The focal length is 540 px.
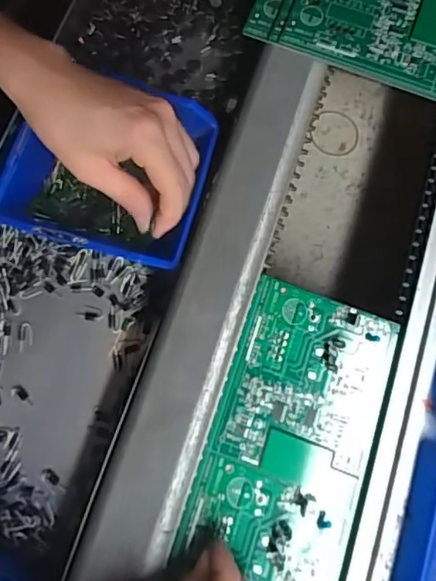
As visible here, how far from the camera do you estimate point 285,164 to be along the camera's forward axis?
36.9 cm

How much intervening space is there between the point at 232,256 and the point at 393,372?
123 millimetres

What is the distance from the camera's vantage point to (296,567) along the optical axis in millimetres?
374

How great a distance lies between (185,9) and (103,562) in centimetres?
38.4

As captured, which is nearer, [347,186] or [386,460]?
[386,460]

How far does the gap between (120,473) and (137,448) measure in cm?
1.6

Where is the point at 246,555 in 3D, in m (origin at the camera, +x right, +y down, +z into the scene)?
(0.016, 0.144, 0.374)

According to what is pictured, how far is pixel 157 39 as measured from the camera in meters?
0.414

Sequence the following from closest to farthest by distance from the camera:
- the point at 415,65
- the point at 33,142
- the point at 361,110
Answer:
the point at 415,65, the point at 33,142, the point at 361,110

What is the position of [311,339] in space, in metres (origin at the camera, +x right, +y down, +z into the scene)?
(0.061, 0.026, 0.375)

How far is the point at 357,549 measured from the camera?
375 millimetres

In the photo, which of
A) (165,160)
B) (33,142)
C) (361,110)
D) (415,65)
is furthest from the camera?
(361,110)

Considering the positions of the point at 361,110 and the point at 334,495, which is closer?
the point at 334,495

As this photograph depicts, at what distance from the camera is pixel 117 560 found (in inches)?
14.34

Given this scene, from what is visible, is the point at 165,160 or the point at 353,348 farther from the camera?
the point at 353,348

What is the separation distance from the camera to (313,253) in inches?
18.67

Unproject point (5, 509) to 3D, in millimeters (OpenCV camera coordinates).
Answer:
(-142, 136, 419)

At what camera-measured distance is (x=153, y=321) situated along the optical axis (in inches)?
16.43

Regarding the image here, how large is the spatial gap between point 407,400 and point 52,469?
0.243 meters

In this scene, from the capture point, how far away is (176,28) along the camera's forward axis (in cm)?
41.9

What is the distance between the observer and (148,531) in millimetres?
365

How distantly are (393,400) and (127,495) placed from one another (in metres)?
0.169

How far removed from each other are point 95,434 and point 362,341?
7.71 inches
